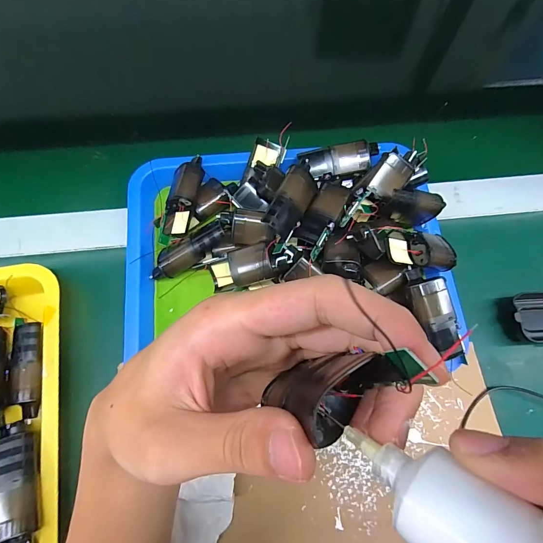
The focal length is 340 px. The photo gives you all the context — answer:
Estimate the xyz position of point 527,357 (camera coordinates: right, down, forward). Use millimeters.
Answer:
(271, 91, 353)

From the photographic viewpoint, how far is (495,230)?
399mm

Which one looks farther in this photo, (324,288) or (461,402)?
(461,402)

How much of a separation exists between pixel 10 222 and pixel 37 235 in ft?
0.101

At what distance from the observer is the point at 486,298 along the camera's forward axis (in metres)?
0.374

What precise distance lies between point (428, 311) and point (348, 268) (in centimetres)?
8.5

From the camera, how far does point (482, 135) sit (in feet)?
1.534

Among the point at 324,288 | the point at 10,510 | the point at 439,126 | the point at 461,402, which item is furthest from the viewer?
the point at 439,126

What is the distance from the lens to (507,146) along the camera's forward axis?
1.467ft

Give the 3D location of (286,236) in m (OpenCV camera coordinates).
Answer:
(0.014, -0.034, 0.328)

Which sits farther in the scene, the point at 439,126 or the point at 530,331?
the point at 439,126

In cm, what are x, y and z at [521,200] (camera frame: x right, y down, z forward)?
(30.6, -8.6, 41.2)

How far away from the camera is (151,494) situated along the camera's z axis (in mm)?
186

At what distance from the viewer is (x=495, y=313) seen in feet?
1.205

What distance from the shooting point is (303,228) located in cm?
33.5

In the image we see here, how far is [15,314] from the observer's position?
1.150 ft

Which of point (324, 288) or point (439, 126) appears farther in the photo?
point (439, 126)

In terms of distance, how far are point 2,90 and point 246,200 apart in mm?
1014

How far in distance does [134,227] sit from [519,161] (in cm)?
48.3

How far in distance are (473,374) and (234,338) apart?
1.064 ft

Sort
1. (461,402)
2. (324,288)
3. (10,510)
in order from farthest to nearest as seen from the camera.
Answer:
(461,402) → (10,510) → (324,288)

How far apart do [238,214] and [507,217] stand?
32.4 centimetres

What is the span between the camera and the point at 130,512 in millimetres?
180
